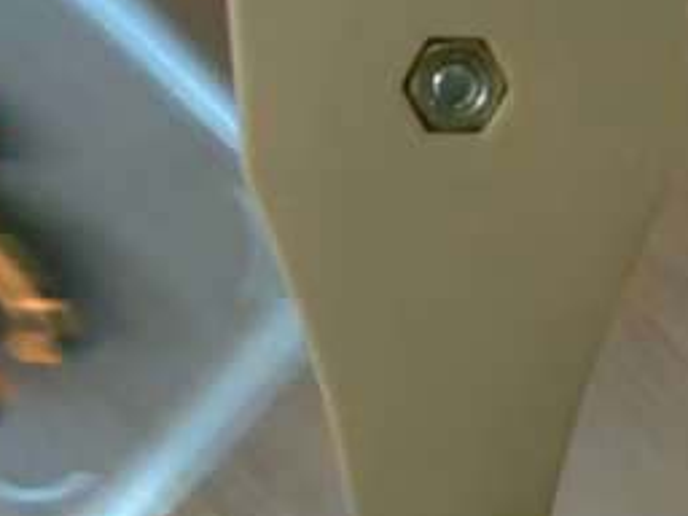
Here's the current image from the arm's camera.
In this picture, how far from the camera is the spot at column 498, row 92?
0.063 metres.
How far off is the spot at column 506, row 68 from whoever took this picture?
0.062 metres.
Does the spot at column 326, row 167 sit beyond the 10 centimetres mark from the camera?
No.
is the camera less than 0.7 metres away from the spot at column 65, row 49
Yes.
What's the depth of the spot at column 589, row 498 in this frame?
0.321 metres.
